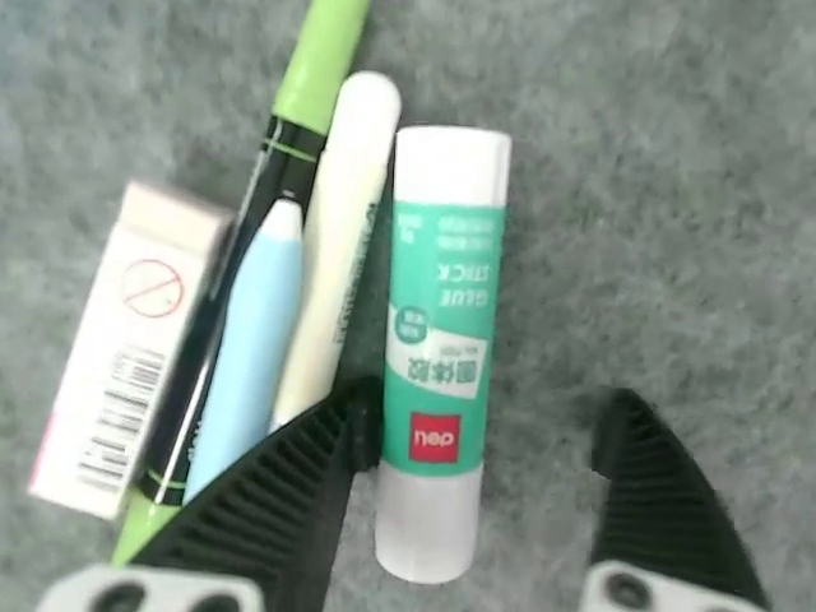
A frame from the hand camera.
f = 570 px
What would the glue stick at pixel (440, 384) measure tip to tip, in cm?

Roughly 8.8 cm

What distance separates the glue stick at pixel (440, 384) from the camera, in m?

Roughly 0.108 m

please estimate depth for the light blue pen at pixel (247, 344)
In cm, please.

Roughly 10.4 cm

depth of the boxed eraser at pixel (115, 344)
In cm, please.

Roughly 10.3 cm

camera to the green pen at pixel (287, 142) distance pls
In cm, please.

Roughly 10.6 cm

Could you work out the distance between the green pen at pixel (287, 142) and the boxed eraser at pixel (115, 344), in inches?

Roughly 1.9 in

